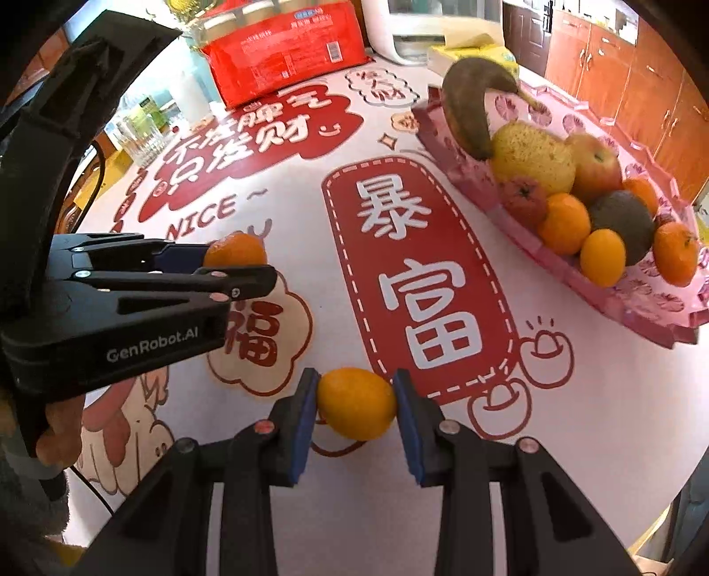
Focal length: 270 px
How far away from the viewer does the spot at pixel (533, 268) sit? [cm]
15.8
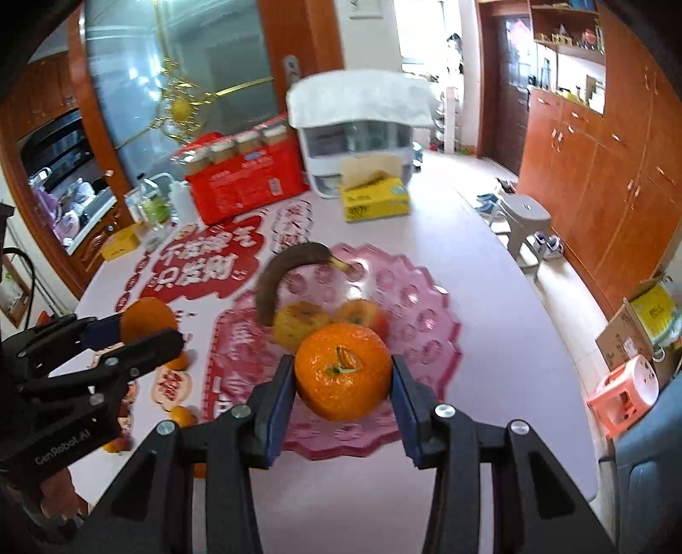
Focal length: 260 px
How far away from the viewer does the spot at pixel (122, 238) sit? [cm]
61.6
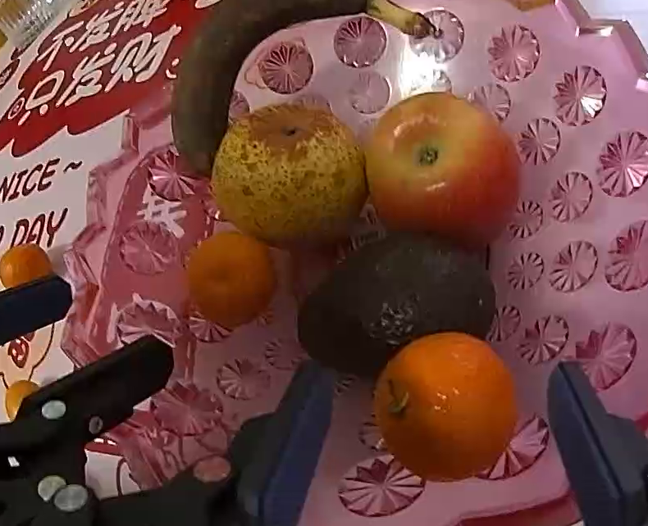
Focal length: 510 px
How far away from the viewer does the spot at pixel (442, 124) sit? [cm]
19.1
